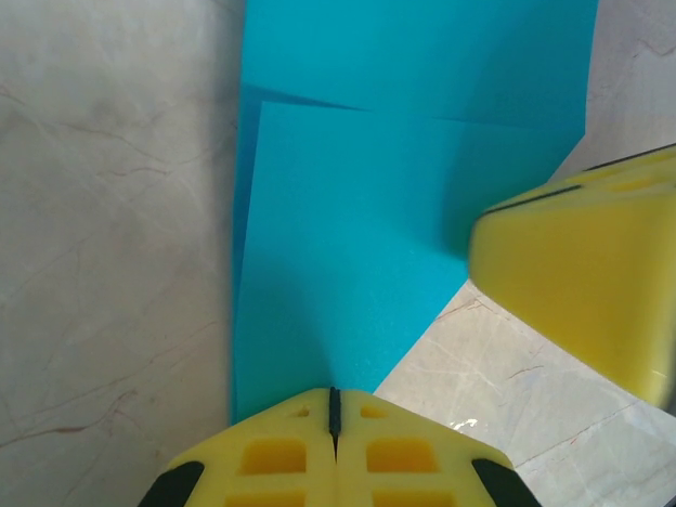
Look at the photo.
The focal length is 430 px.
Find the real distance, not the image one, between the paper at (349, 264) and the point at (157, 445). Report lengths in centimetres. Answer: About 4.9cm.
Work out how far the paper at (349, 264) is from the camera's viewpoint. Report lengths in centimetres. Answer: About 8.9cm.
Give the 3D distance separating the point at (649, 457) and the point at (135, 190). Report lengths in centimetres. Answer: About 27.7cm.
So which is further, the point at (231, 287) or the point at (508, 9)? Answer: The point at (508, 9).
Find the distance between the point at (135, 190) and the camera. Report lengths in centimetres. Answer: About 6.5cm.
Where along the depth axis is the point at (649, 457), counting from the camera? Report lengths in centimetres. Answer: About 22.4cm.
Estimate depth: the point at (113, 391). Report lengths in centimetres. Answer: About 6.9cm.
